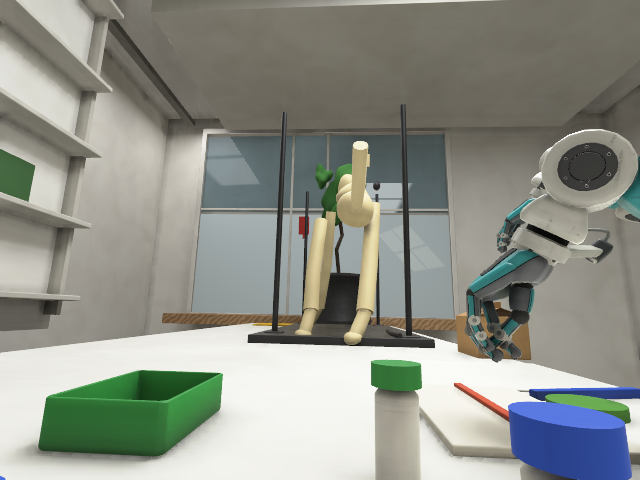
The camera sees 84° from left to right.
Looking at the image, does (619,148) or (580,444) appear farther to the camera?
(619,148)

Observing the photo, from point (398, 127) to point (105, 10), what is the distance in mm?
2531

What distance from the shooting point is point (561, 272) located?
3.270 metres

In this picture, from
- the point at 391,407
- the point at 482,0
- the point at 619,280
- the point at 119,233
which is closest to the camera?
the point at 391,407

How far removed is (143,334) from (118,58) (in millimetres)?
2459

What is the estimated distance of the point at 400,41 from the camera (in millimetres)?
2386

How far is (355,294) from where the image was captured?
241.3 centimetres

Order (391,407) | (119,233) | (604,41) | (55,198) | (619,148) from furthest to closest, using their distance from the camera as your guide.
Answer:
(119,233)
(604,41)
(55,198)
(619,148)
(391,407)

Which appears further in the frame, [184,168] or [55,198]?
[184,168]

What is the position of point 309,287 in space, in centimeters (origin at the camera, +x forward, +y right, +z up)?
(123.0, -3.7, -16.6)

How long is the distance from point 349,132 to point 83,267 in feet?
8.497

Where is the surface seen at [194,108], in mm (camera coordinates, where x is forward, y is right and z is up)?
(3634, -1292, 1354)

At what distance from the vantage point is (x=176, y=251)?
11.618 feet

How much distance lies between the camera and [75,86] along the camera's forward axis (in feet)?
5.468

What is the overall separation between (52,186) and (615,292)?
425.6 cm

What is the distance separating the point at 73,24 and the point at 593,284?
4228 mm

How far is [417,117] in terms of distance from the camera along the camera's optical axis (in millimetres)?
3304

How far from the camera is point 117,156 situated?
2.981 meters

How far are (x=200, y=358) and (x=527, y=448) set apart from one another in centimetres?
70.1

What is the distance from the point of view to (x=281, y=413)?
13.48 inches

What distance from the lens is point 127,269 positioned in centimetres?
313.4

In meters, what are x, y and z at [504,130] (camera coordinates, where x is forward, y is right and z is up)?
(3.583, 1.873, 1.111)

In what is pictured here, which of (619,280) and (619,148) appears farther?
(619,280)
